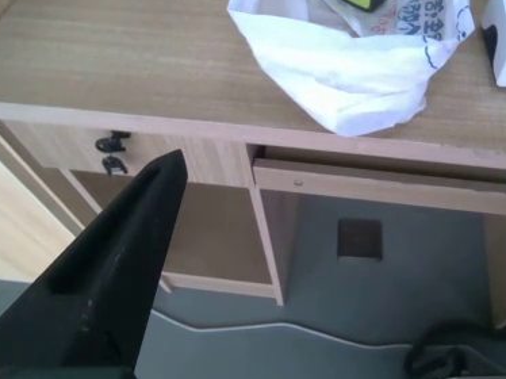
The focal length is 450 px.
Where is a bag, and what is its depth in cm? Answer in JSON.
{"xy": [349, 58], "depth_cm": 40.5}
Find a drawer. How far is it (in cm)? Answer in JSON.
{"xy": [61, 145], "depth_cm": 54.0}
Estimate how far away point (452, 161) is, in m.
0.46
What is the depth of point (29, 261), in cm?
90.4
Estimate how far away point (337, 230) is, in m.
1.18
